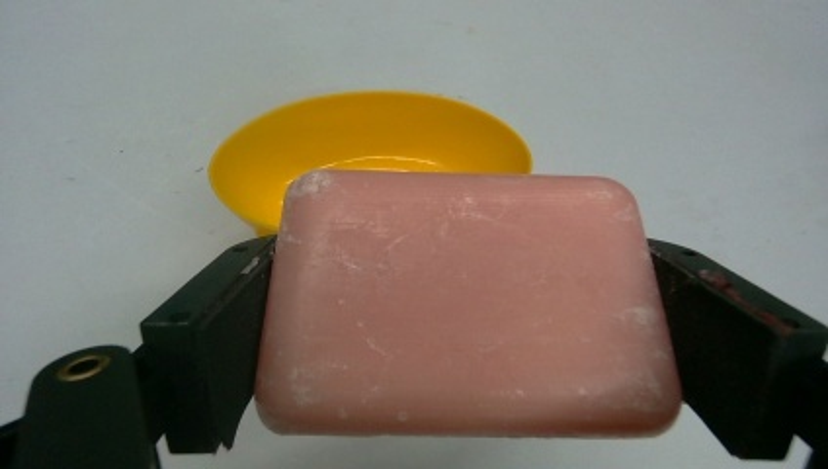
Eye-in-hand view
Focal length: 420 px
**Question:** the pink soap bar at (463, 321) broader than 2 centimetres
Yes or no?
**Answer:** Yes

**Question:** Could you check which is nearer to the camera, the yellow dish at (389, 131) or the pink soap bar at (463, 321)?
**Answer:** The pink soap bar is nearer the lens.

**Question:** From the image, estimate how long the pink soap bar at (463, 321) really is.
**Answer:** Probably 7.1 centimetres.

